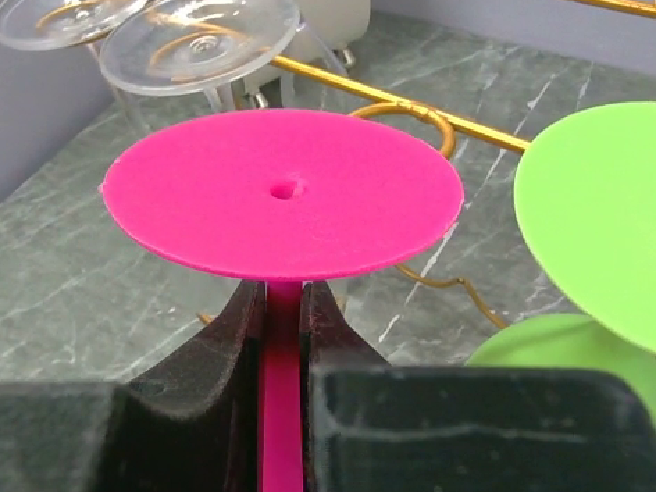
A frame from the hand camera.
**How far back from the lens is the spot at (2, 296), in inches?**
23.0

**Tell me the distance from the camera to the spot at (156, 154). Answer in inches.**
4.8

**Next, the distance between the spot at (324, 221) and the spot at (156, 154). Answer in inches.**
1.7

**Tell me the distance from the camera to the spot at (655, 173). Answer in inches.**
5.0

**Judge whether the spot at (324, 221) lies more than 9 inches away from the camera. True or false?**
False.

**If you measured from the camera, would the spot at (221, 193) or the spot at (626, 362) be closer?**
spot at (221, 193)

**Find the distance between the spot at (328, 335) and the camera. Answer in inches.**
4.0

